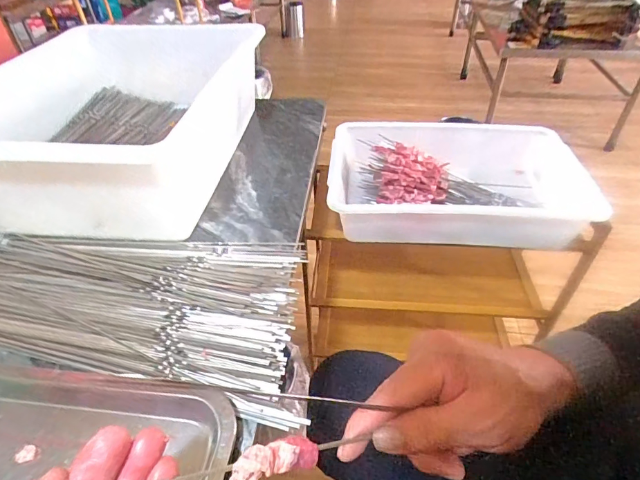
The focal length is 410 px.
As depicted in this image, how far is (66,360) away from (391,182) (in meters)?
0.516

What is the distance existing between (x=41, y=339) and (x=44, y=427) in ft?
0.287

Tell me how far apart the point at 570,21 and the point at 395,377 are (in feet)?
5.917

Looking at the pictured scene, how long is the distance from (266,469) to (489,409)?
0.138 meters

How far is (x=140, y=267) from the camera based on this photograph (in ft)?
1.355

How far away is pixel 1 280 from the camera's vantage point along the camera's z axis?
16.11 inches

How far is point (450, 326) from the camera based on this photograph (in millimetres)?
983

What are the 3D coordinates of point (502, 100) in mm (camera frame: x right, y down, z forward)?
(861, -657, 1911)

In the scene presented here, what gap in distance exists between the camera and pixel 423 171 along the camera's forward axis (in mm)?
681

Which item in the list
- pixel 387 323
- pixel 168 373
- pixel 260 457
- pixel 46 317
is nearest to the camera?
pixel 260 457

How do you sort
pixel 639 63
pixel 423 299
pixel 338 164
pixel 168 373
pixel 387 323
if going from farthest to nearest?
pixel 639 63 > pixel 387 323 > pixel 423 299 > pixel 338 164 > pixel 168 373

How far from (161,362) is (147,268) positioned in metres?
0.113

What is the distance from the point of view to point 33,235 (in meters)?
0.458

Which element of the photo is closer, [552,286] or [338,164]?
[338,164]

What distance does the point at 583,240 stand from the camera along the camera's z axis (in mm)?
638

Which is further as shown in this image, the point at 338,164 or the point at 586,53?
the point at 586,53

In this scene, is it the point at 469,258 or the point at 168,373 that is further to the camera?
the point at 469,258

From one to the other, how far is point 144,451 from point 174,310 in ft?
0.600

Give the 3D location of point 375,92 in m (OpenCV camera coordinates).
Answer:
(0.340, -0.906, 2.485)

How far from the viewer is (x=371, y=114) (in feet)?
7.800

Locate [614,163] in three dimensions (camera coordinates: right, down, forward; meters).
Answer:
(1.285, -0.334, 1.773)

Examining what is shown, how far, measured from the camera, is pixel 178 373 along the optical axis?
328 mm

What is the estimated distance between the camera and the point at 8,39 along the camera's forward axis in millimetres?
1988
